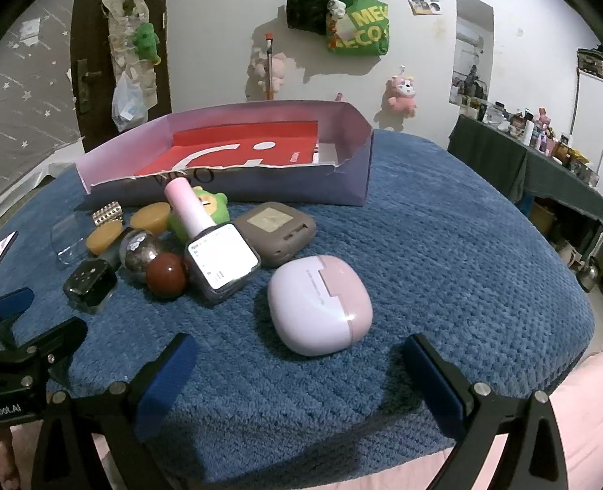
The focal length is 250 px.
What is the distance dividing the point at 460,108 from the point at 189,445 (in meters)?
1.823

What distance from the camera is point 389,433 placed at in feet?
0.251

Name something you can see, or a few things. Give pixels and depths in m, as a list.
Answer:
- blue cushion (441, 235): 0.183 m
- pink earbud case (319, 310): 0.101 m

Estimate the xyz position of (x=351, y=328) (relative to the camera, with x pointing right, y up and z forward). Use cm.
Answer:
(2.1, -3.5, 9.9)

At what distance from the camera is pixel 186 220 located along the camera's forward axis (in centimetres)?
13.3

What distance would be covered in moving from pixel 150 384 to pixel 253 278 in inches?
3.33

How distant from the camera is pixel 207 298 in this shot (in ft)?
0.429

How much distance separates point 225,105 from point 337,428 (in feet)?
1.422

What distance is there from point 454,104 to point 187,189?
5.638 feet

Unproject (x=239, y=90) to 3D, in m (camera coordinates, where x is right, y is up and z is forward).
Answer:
(-0.367, 0.945, 1.268)

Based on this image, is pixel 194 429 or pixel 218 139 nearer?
pixel 194 429

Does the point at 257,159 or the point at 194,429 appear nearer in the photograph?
the point at 194,429

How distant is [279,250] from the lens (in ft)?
0.480

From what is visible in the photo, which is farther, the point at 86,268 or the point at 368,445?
the point at 86,268

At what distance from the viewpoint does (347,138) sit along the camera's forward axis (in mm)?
328

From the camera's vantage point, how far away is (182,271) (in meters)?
0.128

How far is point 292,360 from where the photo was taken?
0.105 meters

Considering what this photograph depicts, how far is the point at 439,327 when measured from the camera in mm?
117
